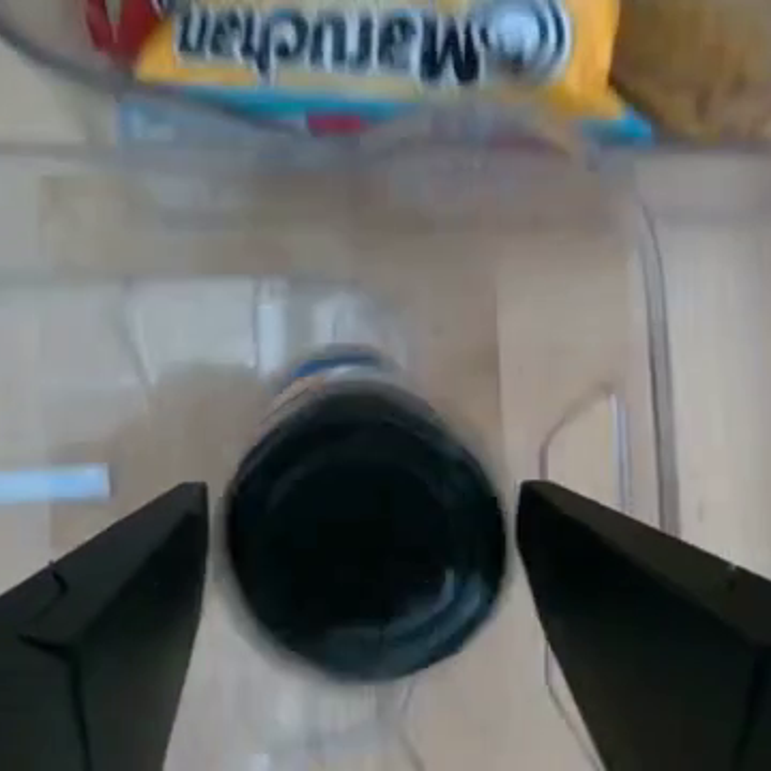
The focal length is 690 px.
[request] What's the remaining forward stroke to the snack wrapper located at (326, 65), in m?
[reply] Around 0.074 meters.
